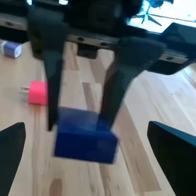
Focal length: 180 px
(1) State the lateral offset of the block @ <86, 140> with respect to the gripper tips. Measure in cm.
Solution: 0.4 to the left
(2) Checking: how far is the block @ <86, 140> from my camera right now? Measure in cm. Just the number.
Solution: 9.4
